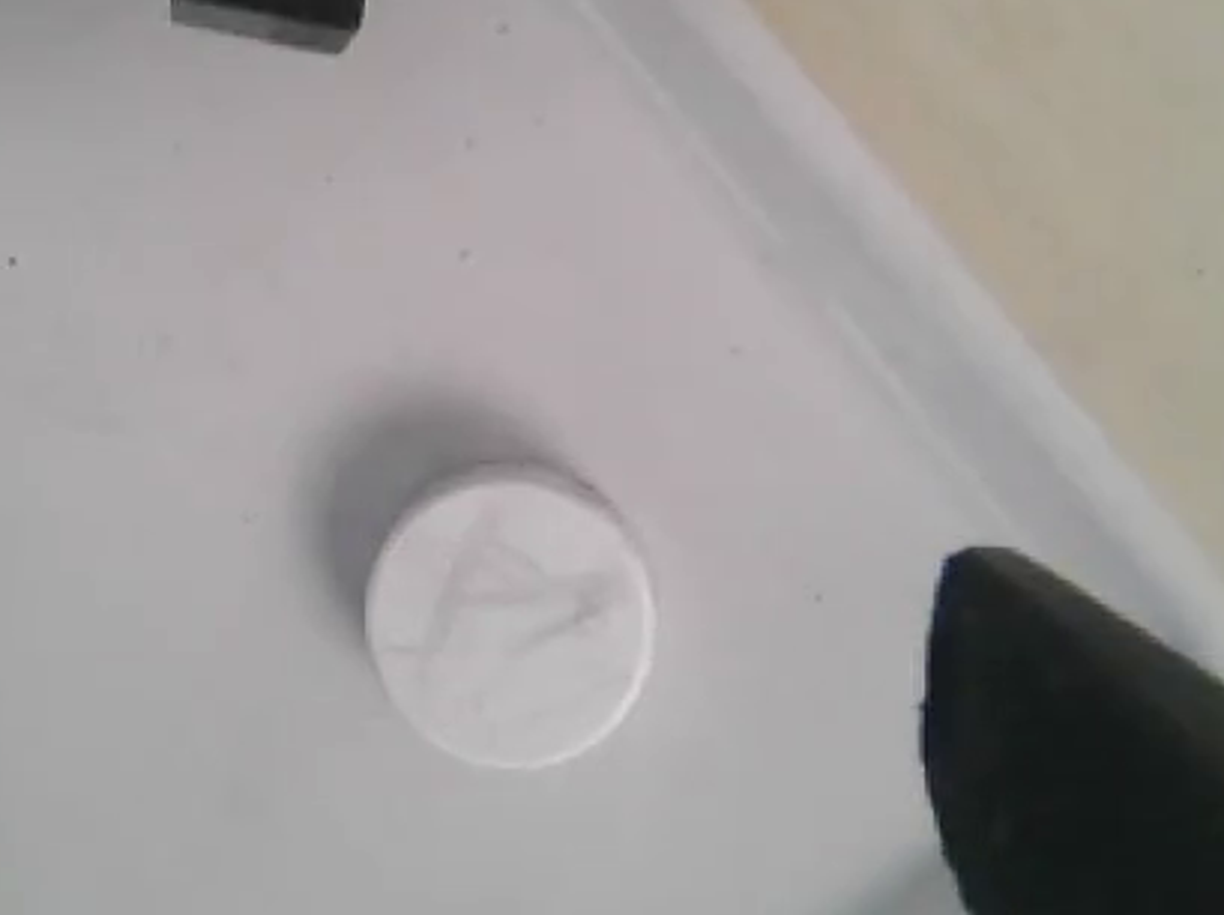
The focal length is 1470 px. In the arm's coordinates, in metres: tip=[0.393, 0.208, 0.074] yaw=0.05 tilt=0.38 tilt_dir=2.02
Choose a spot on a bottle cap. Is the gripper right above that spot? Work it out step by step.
Bottle cap: pixel (507, 614)
Spot straight below the gripper: (520, 504)
Error right in the picture ≈ -0.002 m
Error up in the picture ≈ -0.016 m
Picture right, in the arm's axes = (cos(yaw), sin(yaw)) = (cos(0.05), sin(0.05)) = (0.999, 0.050)
Picture up, in the arm's axes = (-sin(yaw), cos(yaw)) = (-0.050, 0.999)
Move = error right * picture right + error up * picture up = -0.002 * (0.999, 0.050) + (-0.016) * (-0.050, 0.999) = (-0.001, -0.016) m
New position = tip + move = (0.393, 0.208) + (-0.001, -0.016) = (0.392, 0.192) m
Distance to move = sqrt((-0.001)^2 + (-0.016)^2) = 0.016 m
Lined up (within 0.02 m)? 0.016 < 0.02, so yes
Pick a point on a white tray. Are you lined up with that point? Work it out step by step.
White tray: pixel (43, 348)
Spot straight below the gripper: (520, 504)
Error right in the picture ≈ -0.072 m
Error up in the picture ≈ 0.019 m
Picture right, in the arm's axes = (cos(yaw), sin(yaw)) = (cos(0.05), sin(0.05)) = (0.999, 0.050)
Picture up, in the arm's axes = (-sin(yaw), cos(yaw)) = (-0.050, 0.999)
Move = error right * picture right + error up * picture up = -0.072 * (0.999, 0.050) + 0.019 * (-0.050, 0.999) = (-0.073, 0.015) m
New position = tip + move = (0.393, 0.208) + (-0.073, 0.015) = (0.320, 0.223) m
Distance to move = sqrt((-0.073)^2 + 0.015^2) = 0.075 m
Lined up (within 0.02 m)? 0.075 >= 0.02, so no
